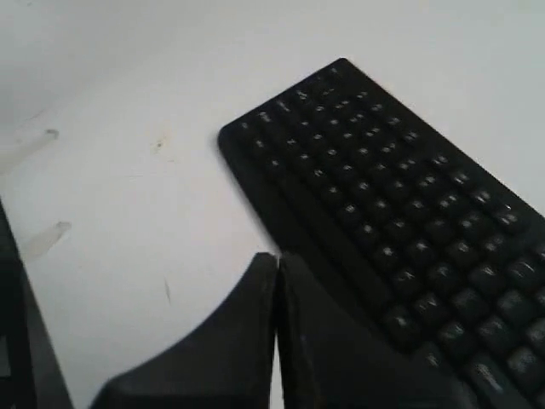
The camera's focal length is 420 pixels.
Only counting the approach direction, the keyboard located at 383,196 is forward of the fingertip plane by 170 mm.
The off-center distance of the keyboard located at 383,196 from the gripper centerline is 78 mm to the right.
